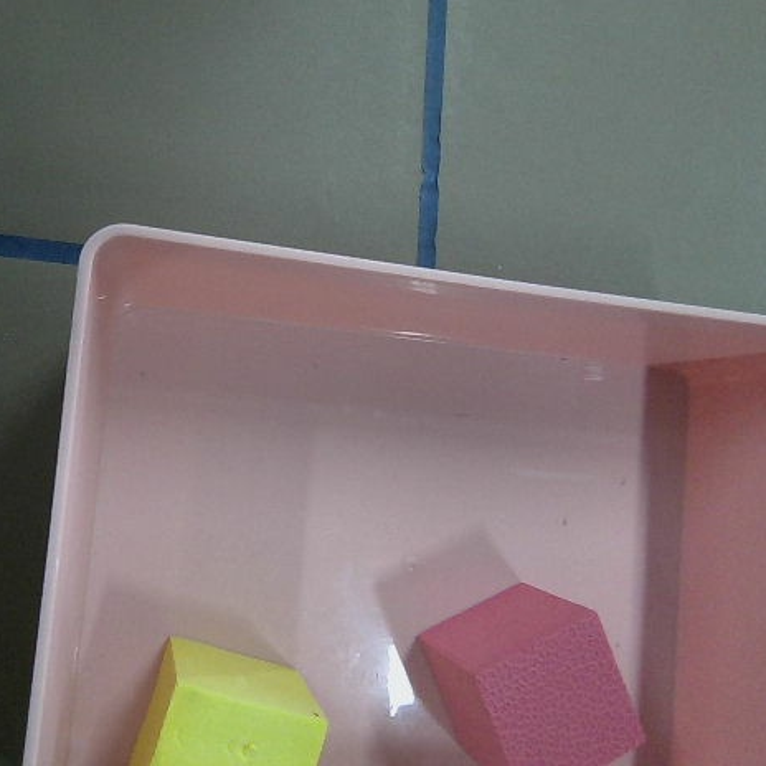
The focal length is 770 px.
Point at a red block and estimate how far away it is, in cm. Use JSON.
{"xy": [524, 667], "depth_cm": 32.1}
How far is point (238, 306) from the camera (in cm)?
34.9
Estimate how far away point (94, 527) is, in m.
0.348
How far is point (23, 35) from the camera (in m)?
0.357
